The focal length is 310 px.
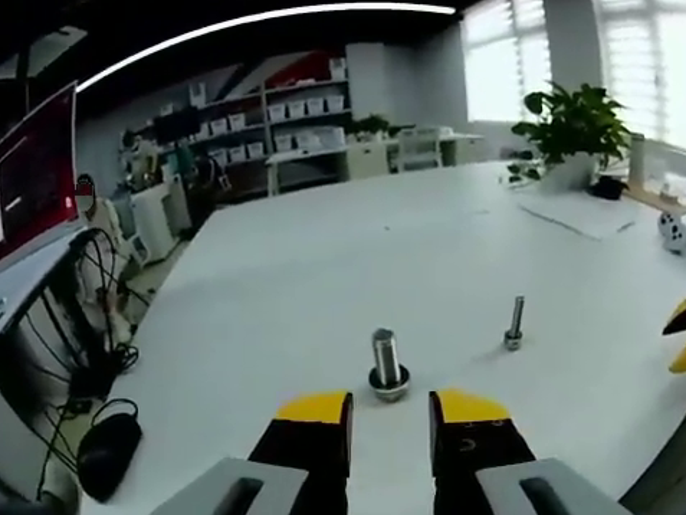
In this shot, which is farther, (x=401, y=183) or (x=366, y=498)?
(x=401, y=183)

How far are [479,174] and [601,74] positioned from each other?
2.17 meters

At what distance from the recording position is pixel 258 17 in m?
3.22

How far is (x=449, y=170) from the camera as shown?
1.15 metres

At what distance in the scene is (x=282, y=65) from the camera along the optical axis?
444.8 cm

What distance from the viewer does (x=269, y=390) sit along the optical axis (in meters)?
0.28

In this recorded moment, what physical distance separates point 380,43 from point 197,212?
419.4 centimetres

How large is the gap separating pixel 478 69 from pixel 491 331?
4.29m

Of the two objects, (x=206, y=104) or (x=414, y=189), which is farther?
(x=206, y=104)

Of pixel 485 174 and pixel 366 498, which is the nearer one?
pixel 366 498

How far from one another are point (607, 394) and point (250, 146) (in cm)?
512.8

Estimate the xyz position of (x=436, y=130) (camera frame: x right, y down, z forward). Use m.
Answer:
(0.950, -1.347, 2.899)

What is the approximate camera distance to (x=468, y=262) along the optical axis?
0.45 m

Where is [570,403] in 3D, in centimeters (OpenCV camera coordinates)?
(19.4, 13.1, 18.9)

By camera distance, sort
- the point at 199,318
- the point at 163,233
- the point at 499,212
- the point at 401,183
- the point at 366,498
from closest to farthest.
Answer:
the point at 366,498
the point at 199,318
the point at 499,212
the point at 401,183
the point at 163,233

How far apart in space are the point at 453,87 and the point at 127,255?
457.0cm

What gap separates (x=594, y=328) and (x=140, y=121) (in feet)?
19.44

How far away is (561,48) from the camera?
183.3 centimetres

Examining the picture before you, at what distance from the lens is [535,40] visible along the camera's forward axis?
2147 millimetres

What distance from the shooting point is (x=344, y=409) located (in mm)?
92

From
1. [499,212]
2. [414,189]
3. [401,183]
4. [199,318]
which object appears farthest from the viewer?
[401,183]

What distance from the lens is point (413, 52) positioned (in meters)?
4.63

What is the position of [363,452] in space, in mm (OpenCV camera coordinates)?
(11, 155, 207)
